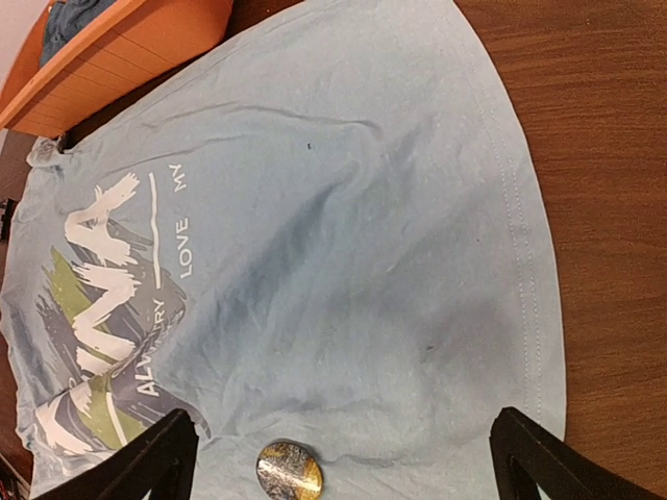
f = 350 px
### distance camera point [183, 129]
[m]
About 0.26 m

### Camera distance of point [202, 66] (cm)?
About 26 cm

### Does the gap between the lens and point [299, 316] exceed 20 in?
Nope

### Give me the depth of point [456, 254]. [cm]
About 17 cm

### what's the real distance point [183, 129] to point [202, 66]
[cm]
About 6 cm

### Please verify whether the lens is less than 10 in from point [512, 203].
Yep

